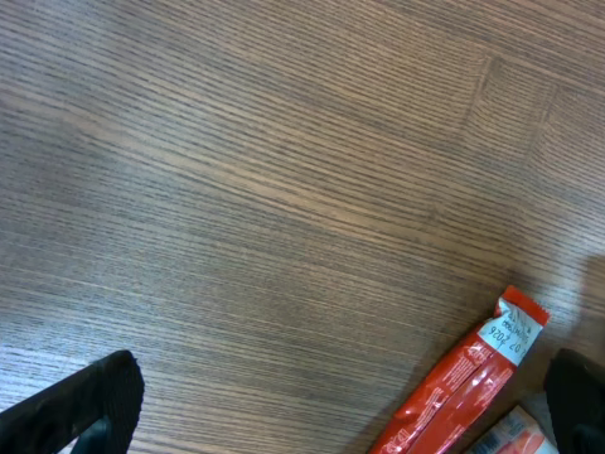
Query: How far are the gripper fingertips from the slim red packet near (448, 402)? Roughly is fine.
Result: The slim red packet near (448, 402) sits 12 cm from the gripper's fingertips.
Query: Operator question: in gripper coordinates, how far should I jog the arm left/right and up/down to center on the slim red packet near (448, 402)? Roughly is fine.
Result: The sideways and vertical offset from the gripper's axis to the slim red packet near (448, 402) is 5 cm to the right and 9 cm down.
